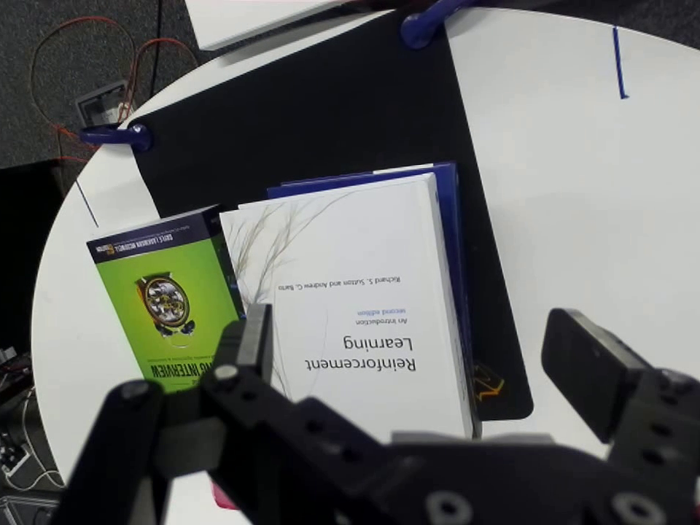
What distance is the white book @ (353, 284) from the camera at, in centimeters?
42.0

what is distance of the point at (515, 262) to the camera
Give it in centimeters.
50.4

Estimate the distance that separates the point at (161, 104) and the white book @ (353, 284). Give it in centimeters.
32.1

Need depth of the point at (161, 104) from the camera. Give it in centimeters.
55.1

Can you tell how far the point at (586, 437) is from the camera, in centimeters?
54.7

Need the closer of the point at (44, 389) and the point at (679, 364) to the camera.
point at (679, 364)

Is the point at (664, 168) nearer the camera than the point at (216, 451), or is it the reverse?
point at (216, 451)

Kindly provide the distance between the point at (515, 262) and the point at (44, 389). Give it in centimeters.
76.9

